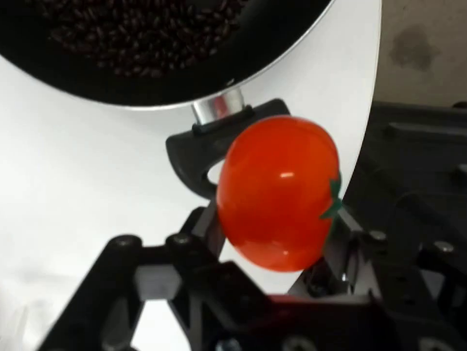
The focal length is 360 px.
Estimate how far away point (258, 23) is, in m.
0.283
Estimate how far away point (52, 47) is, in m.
0.281
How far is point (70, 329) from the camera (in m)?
0.083
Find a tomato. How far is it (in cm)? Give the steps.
Position in the image: (278, 195)
Edges: (259, 266), (296, 117)
Apparent size = sqrt((296 - 259)^2 + (266 - 117)^2) = 154 px
Real size: about 6.3 cm
Depth = focal length * real size / apparent size = 360 * 6.3 / 154 = 14.7 cm
